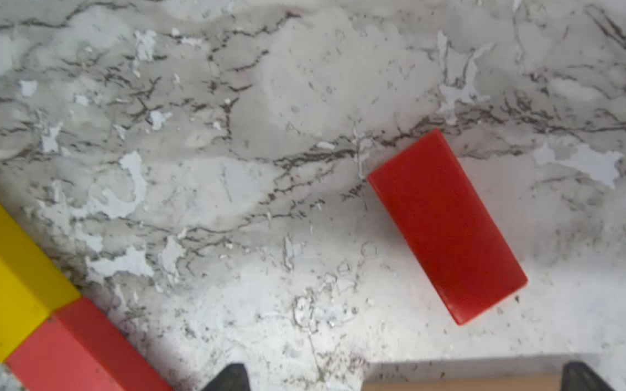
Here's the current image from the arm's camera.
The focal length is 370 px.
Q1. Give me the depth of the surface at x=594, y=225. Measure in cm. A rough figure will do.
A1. 12

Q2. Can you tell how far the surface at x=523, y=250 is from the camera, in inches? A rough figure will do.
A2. 5

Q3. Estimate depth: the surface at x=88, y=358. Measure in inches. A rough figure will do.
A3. 6

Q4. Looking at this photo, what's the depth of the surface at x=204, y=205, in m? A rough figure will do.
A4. 0.16

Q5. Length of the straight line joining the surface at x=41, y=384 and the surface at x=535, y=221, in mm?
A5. 194

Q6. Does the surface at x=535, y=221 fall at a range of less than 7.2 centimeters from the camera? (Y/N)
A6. N

